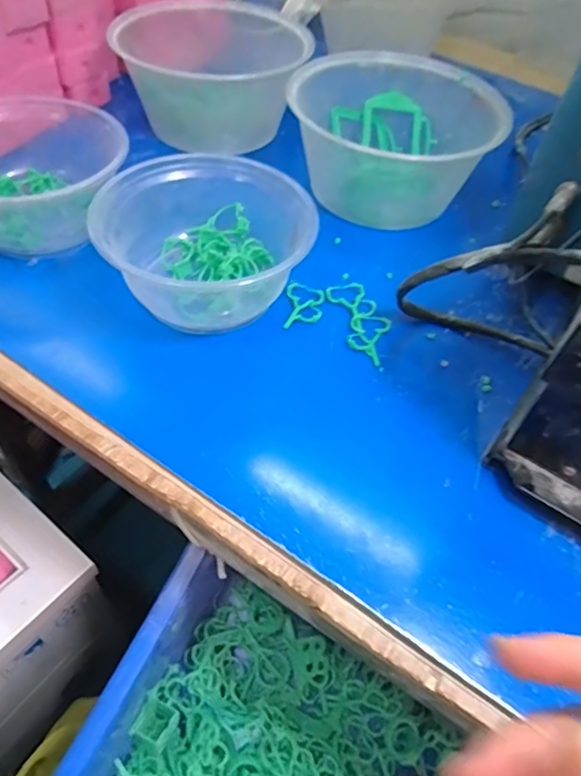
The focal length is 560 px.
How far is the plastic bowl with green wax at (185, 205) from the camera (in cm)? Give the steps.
Endpoints: (86, 228), (319, 228)
Physical size: about 15.4 cm
Size in pixels = 319 - 86 = 233 px
Depth = focal length * physical size / size in pixels = 560 * 15.4 / 233 = 37.0 cm
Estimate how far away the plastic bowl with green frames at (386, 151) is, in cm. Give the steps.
Endpoints: (289, 109), (512, 110)
Physical size: about 18.2 cm
Size in pixels = sqrt((512 - 289)^2 + (110 - 109)^2) = 223 px
Depth = focal length * physical size / size in pixels = 560 * 18.2 / 223 = 45.7 cm
